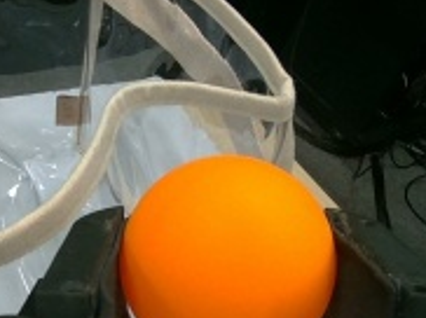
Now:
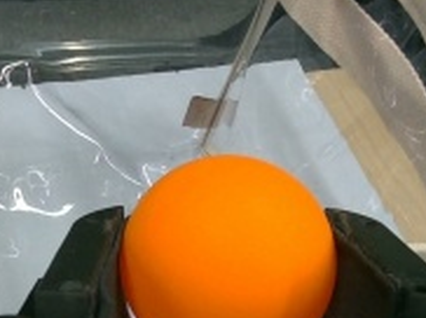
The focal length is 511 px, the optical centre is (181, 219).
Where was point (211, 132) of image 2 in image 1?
[82, 129]
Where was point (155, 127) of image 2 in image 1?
[33, 126]
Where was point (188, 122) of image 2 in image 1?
[60, 121]
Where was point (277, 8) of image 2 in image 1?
[104, 7]
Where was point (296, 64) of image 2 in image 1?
[159, 81]
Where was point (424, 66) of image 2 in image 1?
[197, 19]
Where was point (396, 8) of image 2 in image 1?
out of view
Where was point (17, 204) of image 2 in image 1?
out of view
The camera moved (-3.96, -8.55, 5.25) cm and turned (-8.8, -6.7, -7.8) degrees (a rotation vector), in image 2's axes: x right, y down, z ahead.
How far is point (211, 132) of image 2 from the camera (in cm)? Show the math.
Same point in image 1: (82, 129)
Lens distortion: small
Corrected for the turn = (82, 129) rotated by (8.8, 6.7, 7.8) degrees = (159, 38)
Shift in y = 38 - 132 = -94 px
Pixels from centre = 38 - 219 = -181 px
Depth = (focal length * move down - pixels from centre * move ahead) / shift = (511 * (-8.55) - (-181) * 5.25) / (-94) = (-4369.05 - (-950.25)) / (-94) = -3418.8 / (-94) = 36.4 cm
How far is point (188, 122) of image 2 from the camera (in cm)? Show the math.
Same point in image 1: (60, 121)
Lens distortion: small
Corrected for the turn = (60, 121) rotated by (8.8, 6.7, 7.8) degrees = (138, 27)
Shift in y = 27 - 122 = -95 px
Pixels from centre = 27 - 219 = -192 px
Depth = (focal length * move down - pixels from centre * move ahead) / shift = (511 * (-8.55) - (-192) * 5.25) / (-95) = (-4369.05 - (-1008)) / (-95) = -3361.05 / (-95) = 35.4 cm
